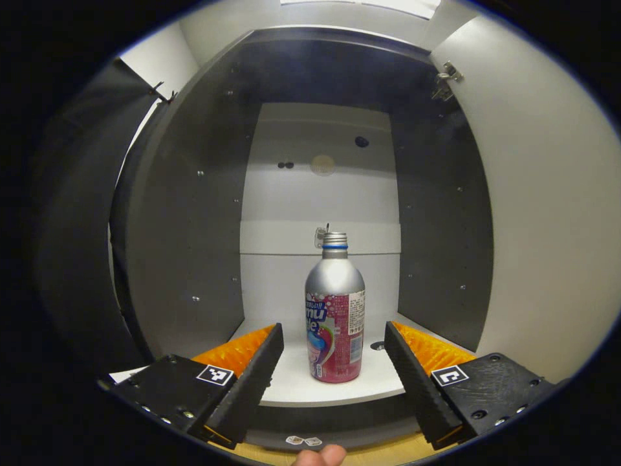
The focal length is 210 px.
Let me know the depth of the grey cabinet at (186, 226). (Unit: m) 0.197 m
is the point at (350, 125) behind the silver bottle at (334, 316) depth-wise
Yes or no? yes
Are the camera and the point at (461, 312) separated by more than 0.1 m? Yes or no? yes
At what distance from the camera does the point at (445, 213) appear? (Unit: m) 0.262 m
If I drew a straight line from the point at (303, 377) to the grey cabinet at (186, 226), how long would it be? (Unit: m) 0.238 m
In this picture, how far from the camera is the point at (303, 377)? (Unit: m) 0.194 m
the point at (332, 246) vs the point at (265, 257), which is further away the point at (265, 257)
